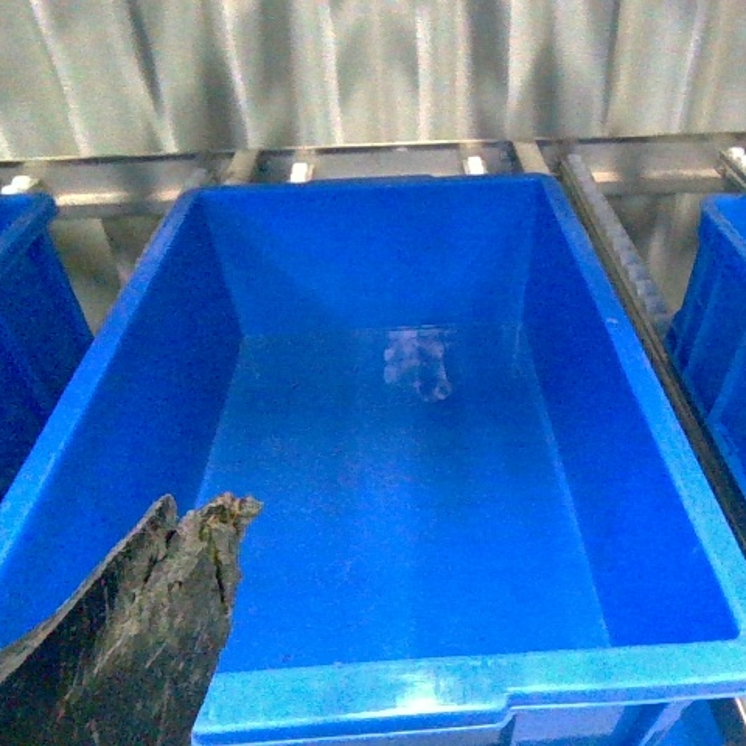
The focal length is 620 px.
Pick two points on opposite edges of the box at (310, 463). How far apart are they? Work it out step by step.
True size ≈ 36.4 cm
Edges: (19, 474), (691, 449)
Apparent size = √((691 - 19)² + (474 - 449)²) = 672 px
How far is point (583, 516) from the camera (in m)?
0.50
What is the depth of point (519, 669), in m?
0.24
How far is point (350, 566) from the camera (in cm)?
48.3
